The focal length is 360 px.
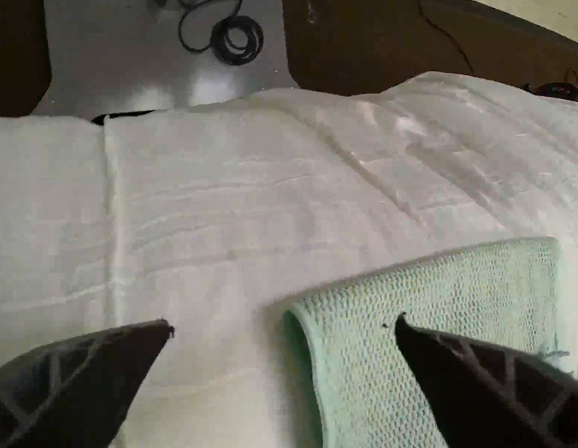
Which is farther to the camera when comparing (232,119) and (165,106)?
(165,106)

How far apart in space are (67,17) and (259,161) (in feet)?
2.10

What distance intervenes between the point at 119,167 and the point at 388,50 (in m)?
1.10

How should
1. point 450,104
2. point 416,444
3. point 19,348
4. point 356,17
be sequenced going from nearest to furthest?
point 19,348, point 416,444, point 450,104, point 356,17

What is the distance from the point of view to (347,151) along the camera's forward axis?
1.132ft

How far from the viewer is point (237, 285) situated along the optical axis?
0.624ft

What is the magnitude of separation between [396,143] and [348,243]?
219mm

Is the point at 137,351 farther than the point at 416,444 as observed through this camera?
No

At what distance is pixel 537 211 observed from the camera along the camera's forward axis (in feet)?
1.09

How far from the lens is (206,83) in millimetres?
791

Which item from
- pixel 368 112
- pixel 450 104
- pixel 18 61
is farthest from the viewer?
pixel 18 61

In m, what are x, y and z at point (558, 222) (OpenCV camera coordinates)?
(0.270, -0.002, 0.337)

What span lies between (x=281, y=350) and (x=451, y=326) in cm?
12.0

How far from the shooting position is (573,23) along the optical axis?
1832mm

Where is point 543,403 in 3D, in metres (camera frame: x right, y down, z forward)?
(0.051, 0.036, 0.064)

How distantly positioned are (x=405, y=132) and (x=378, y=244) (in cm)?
25.1

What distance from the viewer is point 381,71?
43.99 inches

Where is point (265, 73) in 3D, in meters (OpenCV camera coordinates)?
(-0.056, -0.365, 0.862)

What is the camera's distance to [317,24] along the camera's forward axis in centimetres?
98.3

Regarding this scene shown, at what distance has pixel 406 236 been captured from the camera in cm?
25.7

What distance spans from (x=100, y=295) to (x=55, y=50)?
0.70m

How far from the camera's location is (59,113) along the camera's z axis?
0.65 metres

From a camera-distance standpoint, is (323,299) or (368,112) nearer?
(323,299)
